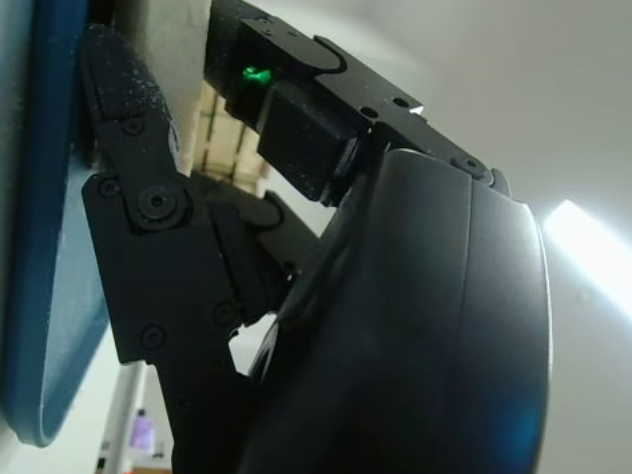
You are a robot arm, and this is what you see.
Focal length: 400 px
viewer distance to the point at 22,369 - 11.9 cm
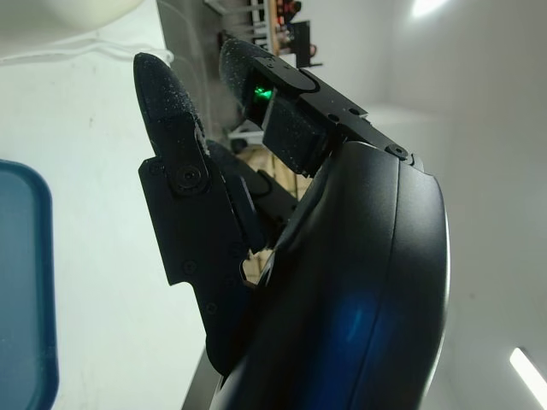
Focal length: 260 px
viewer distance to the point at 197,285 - 7.2 cm
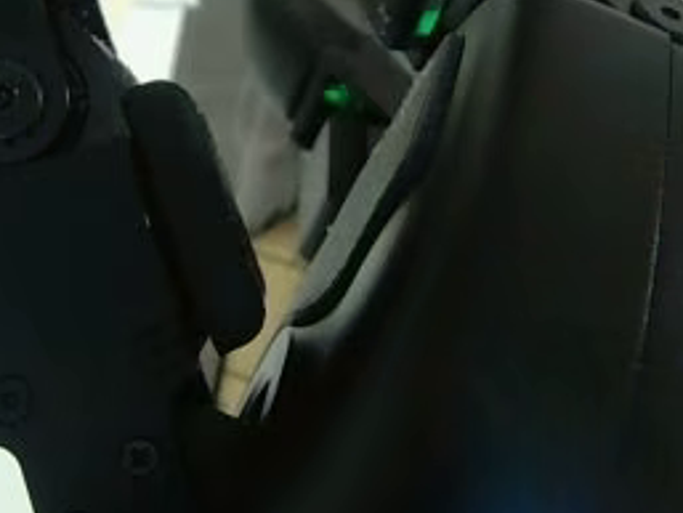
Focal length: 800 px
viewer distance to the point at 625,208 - 6.4 cm
